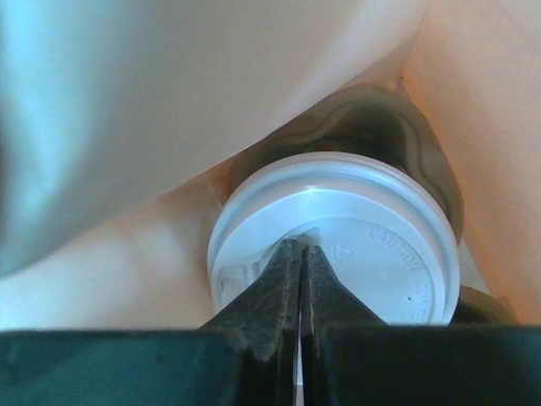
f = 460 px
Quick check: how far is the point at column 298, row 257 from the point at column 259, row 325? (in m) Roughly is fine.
~0.05 m.
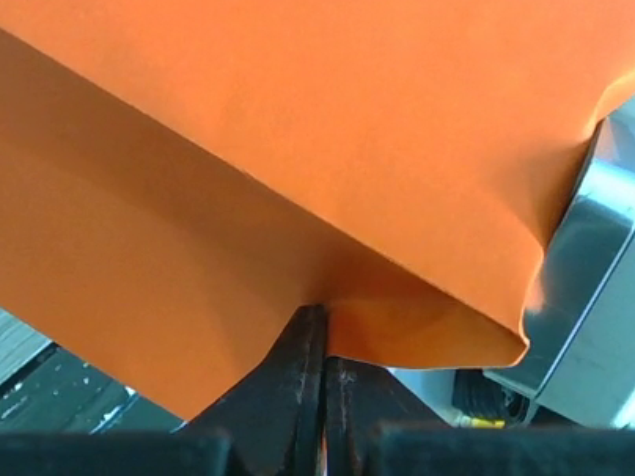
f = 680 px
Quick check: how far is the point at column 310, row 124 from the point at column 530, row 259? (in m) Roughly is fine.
~0.04 m.
